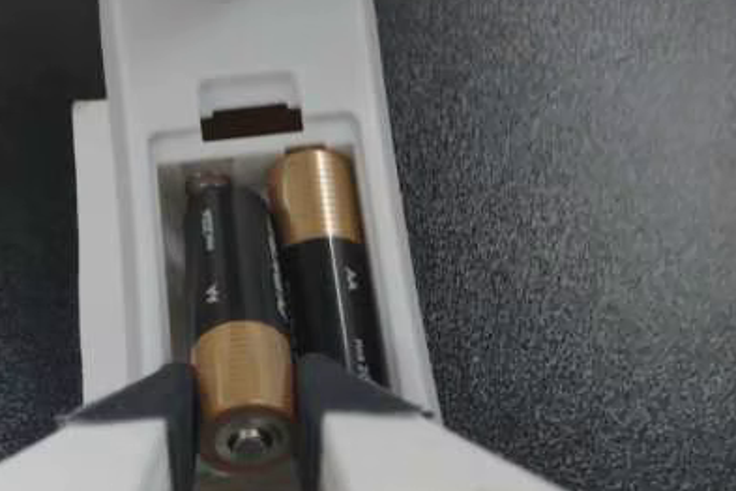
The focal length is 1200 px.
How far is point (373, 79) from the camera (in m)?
0.185
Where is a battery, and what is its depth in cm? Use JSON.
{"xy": [236, 291], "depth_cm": 14.5}
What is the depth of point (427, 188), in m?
0.208
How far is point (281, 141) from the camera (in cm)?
18.3
